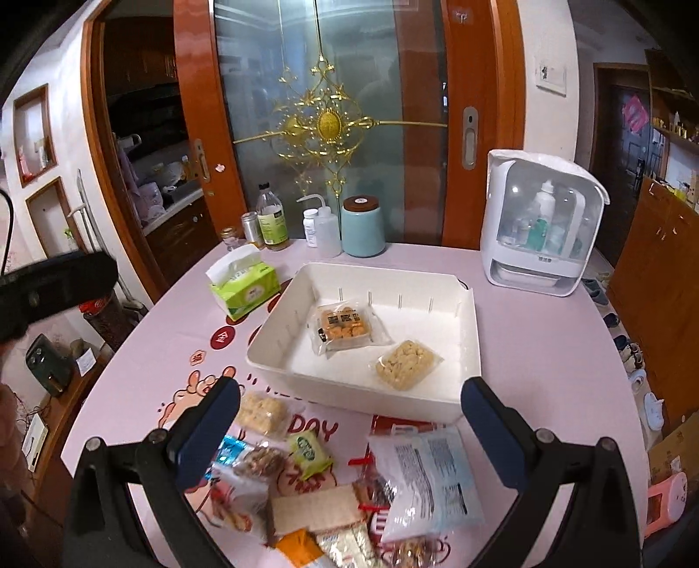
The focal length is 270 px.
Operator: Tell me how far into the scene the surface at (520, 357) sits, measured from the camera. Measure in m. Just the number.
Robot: 0.399
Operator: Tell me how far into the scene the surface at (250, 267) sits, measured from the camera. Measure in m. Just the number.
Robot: 0.550
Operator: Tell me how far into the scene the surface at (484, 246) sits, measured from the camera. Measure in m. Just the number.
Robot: 0.557
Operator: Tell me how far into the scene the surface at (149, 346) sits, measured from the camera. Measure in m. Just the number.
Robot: 0.491
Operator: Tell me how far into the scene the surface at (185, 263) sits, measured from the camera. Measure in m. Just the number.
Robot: 1.464
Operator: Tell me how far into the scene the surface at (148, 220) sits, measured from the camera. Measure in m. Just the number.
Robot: 1.138
